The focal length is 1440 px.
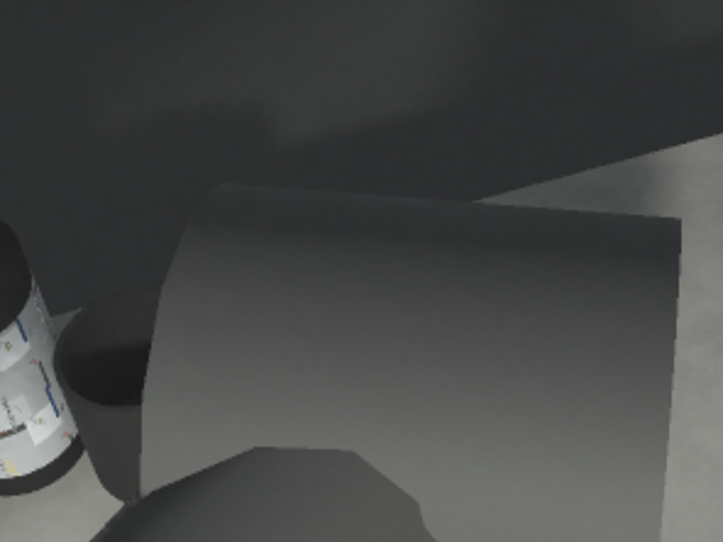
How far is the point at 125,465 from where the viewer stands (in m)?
0.65

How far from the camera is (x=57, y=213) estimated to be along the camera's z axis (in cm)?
99.4

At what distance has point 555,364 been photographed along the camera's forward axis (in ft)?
0.76

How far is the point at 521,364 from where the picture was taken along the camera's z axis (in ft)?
0.76

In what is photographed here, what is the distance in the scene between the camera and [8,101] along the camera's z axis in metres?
0.92

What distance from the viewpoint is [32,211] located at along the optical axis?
0.99m
